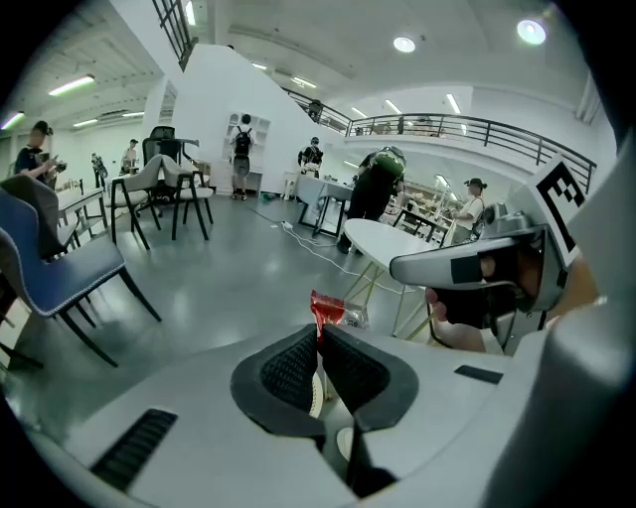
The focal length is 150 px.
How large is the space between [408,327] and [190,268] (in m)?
1.848

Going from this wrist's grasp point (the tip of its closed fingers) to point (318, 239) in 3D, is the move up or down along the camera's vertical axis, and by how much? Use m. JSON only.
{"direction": "up", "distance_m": 0.195}

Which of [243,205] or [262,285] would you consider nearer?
[262,285]

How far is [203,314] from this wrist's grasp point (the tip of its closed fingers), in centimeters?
98.2

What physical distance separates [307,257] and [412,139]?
485.3cm

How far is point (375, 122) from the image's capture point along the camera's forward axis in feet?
16.096

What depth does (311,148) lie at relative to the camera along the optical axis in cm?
342.6

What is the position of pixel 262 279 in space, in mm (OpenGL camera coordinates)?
(-431, -242, -1159)

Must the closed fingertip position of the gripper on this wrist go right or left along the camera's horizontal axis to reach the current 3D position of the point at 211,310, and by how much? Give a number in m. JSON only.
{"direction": "left", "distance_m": 0.652}

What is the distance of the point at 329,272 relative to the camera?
150.8cm

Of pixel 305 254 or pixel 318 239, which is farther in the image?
pixel 318 239

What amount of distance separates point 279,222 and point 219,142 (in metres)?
2.764

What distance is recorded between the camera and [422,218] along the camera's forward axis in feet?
6.226

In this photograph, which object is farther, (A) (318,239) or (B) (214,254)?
(A) (318,239)

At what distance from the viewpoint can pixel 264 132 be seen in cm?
315.1

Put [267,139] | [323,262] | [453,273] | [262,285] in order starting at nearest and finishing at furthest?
[453,273], [262,285], [323,262], [267,139]

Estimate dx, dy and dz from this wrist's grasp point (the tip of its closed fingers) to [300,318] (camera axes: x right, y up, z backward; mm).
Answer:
(-112, -405, -821)

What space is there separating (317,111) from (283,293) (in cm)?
722.3

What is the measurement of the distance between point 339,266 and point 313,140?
343.3 cm

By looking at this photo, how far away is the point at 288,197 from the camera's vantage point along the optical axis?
435.1 centimetres

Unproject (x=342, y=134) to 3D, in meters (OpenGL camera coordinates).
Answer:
(1.186, 5.293, -5.892)

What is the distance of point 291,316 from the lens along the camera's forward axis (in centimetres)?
93.3

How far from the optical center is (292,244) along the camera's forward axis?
6.023ft

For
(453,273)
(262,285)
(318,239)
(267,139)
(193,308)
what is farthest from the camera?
(267,139)

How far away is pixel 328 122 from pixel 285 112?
3281 millimetres

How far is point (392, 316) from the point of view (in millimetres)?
1150

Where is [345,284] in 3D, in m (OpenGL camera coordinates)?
(0.273, -0.334, -1.393)
